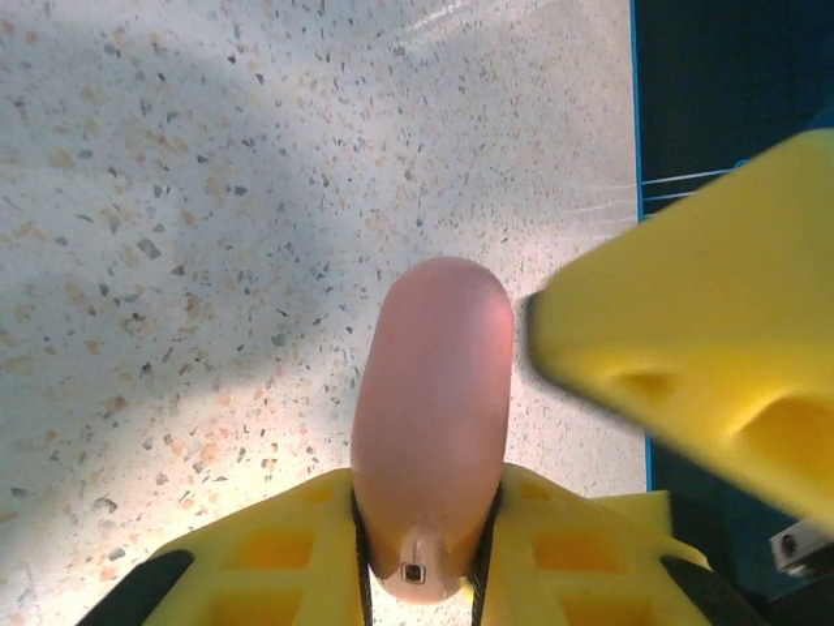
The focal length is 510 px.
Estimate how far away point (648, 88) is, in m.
0.556
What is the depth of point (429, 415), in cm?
6.5
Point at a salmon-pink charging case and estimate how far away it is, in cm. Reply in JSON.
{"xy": [437, 404], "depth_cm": 6.5}
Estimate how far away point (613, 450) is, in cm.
40.7
